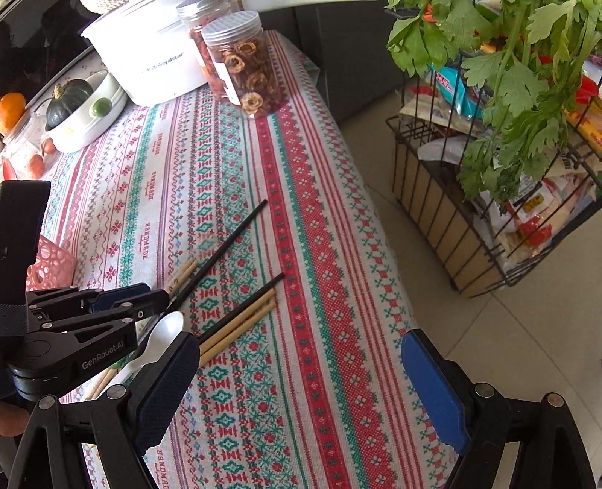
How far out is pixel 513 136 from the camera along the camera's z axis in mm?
101

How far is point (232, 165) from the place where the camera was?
0.269m

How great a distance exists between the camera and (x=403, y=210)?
56.8 cm

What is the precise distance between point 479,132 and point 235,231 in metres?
0.277

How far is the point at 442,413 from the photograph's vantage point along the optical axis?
0.068 meters

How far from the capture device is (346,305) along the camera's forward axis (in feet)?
0.623

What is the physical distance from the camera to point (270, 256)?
21.9cm

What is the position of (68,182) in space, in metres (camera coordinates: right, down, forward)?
(-0.381, -0.114, 0.320)

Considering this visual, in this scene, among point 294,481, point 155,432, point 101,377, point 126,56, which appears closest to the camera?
point 155,432

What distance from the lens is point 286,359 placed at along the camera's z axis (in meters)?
0.183

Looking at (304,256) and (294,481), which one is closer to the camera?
(294,481)

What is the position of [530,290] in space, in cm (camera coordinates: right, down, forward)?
(51.6, 8.6, 46.5)

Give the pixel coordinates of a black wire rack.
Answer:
[489, 210]

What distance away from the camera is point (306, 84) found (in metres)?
0.313

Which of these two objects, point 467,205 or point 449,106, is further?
point 467,205

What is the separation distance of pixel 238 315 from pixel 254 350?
3.0 cm

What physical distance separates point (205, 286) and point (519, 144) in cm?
23.8

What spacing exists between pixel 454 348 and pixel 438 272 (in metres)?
0.156

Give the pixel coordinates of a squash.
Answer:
[65,102]
